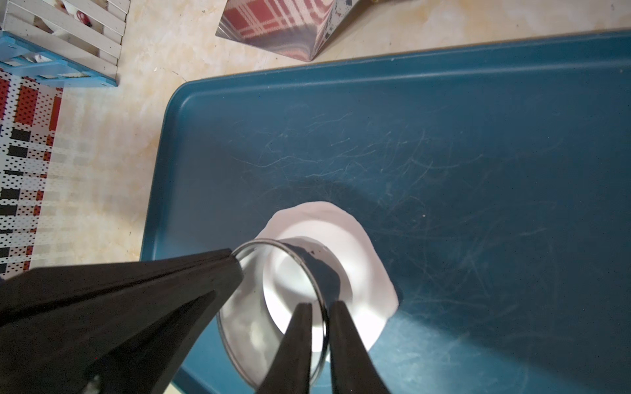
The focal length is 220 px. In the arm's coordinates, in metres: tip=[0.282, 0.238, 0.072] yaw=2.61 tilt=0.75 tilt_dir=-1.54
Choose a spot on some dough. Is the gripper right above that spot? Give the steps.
Dough: pixel (359, 265)
Where the gripper would land: (354, 291)
Error right in the picture ≈ 0.003 m
Error up in the picture ≈ 0.015 m
Picture right, in the arm's axes = (cos(yaw), sin(yaw)) = (cos(2.61), sin(2.61)) = (-0.862, 0.507)
Picture up, in the arm's axes = (-sin(yaw), cos(yaw)) = (-0.507, -0.862)
Move = error right · picture right + error up · picture up = 0.003 · (-0.862, 0.507) + 0.015 · (-0.507, -0.862) = (-0.010, -0.011) m
Target = tip + move = (0.282, 0.238) + (-0.010, -0.011) = (0.272, 0.227) m
Distance to move = √((-0.010)² + (-0.011)²) = 0.015 m
Lined up (within 0.02 m)? 0.015 < 0.02, so yes
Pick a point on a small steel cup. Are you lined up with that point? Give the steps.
Small steel cup: pixel (245, 317)
Where the gripper would land: (354, 291)
Error right in the picture ≈ -0.059 m
Error up in the picture ≈ -0.015 m
Picture right, in the arm's axes = (cos(yaw), sin(yaw)) = (cos(2.61), sin(2.61)) = (-0.862, 0.507)
Picture up, in the arm's axes = (-sin(yaw), cos(yaw)) = (-0.507, -0.862)
Move = error right · picture right + error up · picture up = -0.059 · (-0.862, 0.507) + (-0.015) · (-0.507, -0.862) = (0.058, -0.017) m
Target = tip + move = (0.282, 0.238) + (0.058, -0.017) = (0.340, 0.221) m
Distance to move = √(0.058² + (-0.017)²) = 0.060 m
Lined up (within 0.02 m)? 0.060 ≥ 0.02, so no
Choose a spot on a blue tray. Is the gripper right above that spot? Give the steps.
Blue tray: pixel (478, 136)
Where the gripper would land: (354, 291)
Error right in the picture ≈ 0.073 m
Error up in the picture ≈ 0.086 m
Picture right, in the arm's axes = (cos(yaw), sin(yaw)) = (cos(2.61), sin(2.61)) = (-0.862, 0.507)
Picture up, in the arm's axes = (-sin(yaw), cos(yaw)) = (-0.507, -0.862)
Move = error right · picture right + error up · picture up = 0.073 · (-0.862, 0.507) + 0.086 · (-0.507, -0.862) = (-0.107, -0.037) m
Target = tip + move = (0.282, 0.238) + (-0.107, -0.037) = (0.175, 0.201) m
Distance to move = √((-0.107)² + (-0.037)²) = 0.113 m
Lined up (within 0.02 m)? 0.113 ≥ 0.02, so no
